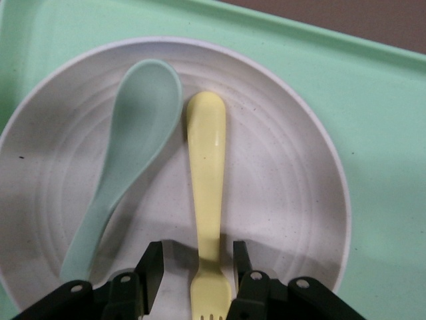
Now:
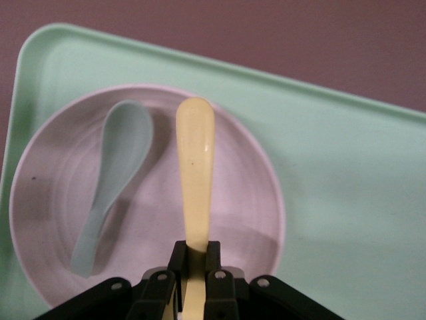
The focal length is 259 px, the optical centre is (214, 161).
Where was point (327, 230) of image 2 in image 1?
[395, 248]
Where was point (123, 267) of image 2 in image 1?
hidden
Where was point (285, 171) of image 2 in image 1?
[346, 168]
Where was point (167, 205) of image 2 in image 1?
[190, 204]
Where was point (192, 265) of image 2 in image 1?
moved
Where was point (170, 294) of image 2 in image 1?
on the gripper
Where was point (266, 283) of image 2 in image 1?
on the gripper
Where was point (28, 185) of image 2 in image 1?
[13, 166]
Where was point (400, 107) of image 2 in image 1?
out of view
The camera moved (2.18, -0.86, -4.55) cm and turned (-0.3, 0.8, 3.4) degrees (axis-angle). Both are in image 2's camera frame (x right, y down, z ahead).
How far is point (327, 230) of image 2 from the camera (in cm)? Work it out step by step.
In image 1: (395, 248)
Lens distortion: small
Without the rotation = (395, 248) rotated by (0.3, -0.8, -3.4) degrees = (394, 235)
Shift in x = 394 − 327 = 67 px
Pixels from centre = 394 − 214 = 180 px
Depth = (focal length × move right − pixels from centre × move ahead) / shift = (259 × 2.18 − 180 × (-4.55)) / 67 = (564.62 − (-819)) / 67 = 1383.62 / 67 = 20.7 cm
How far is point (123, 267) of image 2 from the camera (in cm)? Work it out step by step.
In image 1: hidden, so can't triangulate
Depth ≈ 21.2 cm
